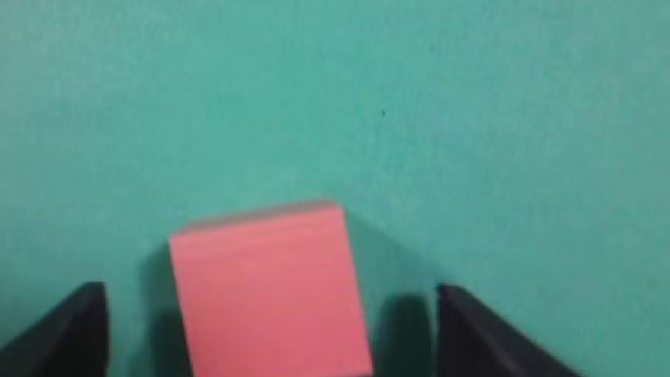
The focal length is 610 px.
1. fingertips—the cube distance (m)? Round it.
0.01
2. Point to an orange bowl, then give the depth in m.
Not found.
